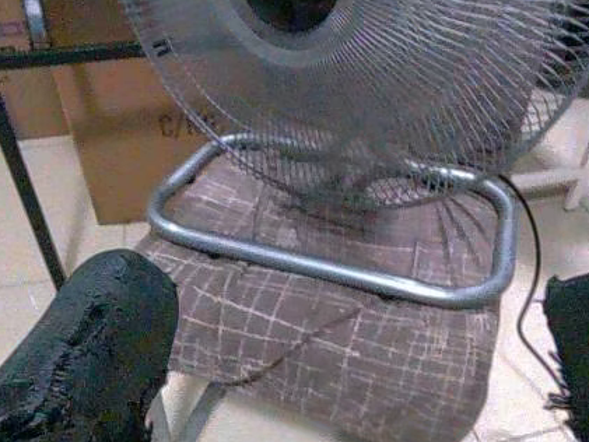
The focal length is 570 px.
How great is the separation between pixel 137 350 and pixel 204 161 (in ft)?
2.136

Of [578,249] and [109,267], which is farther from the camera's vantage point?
[578,249]

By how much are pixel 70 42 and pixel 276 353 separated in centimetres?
60.7

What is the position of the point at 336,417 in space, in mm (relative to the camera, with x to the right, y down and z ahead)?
(40, 190, 546)

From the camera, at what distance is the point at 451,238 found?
59.6cm

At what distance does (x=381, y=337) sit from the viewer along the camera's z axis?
0.506m

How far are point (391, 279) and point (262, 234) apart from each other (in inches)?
5.88

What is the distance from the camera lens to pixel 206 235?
23.32 inches

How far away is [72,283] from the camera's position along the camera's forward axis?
0.091 m

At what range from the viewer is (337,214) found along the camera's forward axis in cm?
63.6

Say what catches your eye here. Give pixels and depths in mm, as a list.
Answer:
- brown checked cushion (333, 341): 511 mm

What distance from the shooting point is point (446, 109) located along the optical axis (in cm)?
46.0

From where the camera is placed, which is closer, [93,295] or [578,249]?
[93,295]

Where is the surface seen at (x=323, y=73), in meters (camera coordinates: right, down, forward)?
(0.023, -0.116, 0.457)

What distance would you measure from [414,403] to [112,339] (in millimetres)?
461

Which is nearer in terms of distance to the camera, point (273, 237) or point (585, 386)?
point (585, 386)

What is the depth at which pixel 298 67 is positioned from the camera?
45.8cm

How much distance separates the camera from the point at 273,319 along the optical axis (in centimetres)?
53.0
